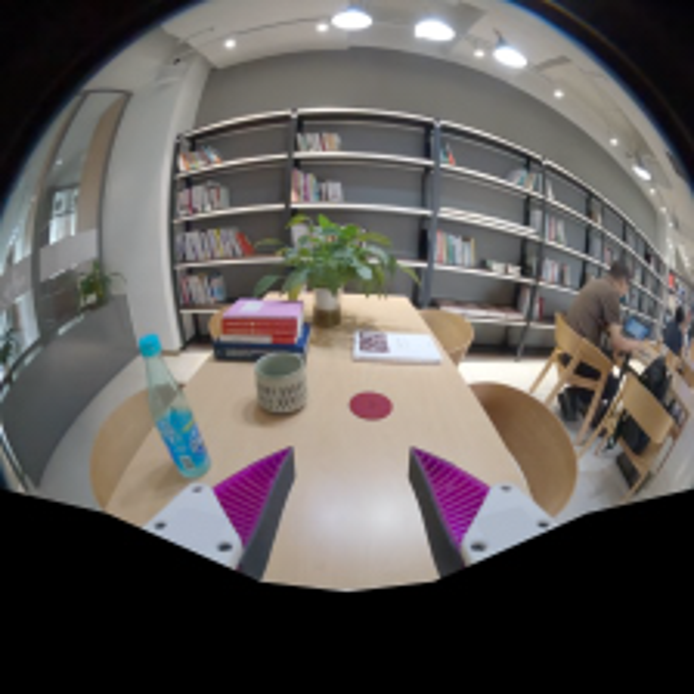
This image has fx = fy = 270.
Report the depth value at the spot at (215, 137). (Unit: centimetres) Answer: 164.6 cm
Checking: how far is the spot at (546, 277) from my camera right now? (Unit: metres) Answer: 2.021 m
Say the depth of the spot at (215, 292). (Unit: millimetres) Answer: 2199 mm
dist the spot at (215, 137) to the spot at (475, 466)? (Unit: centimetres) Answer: 282.8 cm
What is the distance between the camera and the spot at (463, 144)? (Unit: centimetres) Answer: 170.8 cm
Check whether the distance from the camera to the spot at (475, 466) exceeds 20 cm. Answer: Yes
